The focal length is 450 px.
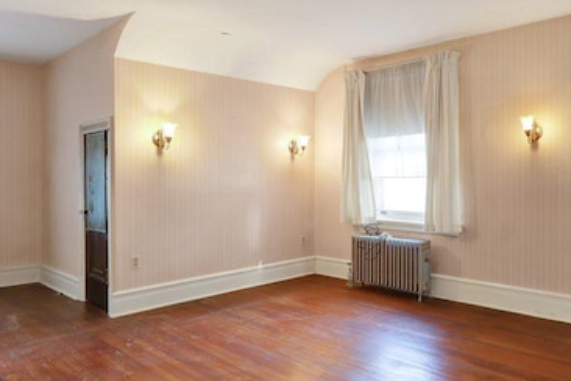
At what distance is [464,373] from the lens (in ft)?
10.3

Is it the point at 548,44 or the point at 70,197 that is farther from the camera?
the point at 70,197

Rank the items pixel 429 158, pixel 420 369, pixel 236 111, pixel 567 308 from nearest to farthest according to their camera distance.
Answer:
1. pixel 420 369
2. pixel 567 308
3. pixel 429 158
4. pixel 236 111

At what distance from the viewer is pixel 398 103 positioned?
18.2 ft

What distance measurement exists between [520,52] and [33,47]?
576cm

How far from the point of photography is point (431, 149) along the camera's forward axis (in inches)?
200

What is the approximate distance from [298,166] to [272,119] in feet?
2.69

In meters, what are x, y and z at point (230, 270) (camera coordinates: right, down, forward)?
(-0.67, 1.03, 6.00)

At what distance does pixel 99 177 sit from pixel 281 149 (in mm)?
2337

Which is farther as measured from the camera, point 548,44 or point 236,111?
point 236,111

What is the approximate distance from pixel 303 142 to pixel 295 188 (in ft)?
2.25

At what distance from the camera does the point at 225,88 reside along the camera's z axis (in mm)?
5924

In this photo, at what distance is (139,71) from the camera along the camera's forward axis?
205 inches

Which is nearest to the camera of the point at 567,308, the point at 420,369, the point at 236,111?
the point at 420,369

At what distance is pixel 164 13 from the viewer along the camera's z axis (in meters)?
4.57

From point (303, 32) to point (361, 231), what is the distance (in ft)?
9.03

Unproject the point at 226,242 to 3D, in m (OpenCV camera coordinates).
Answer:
(-0.71, 0.67, 5.99)

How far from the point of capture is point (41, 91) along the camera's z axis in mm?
6952

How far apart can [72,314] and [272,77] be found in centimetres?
368

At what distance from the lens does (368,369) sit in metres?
3.36

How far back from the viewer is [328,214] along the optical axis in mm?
6672

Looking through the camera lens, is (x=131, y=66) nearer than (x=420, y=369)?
No

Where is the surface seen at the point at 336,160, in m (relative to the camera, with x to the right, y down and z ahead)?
(0.78, -0.45, 6.52)
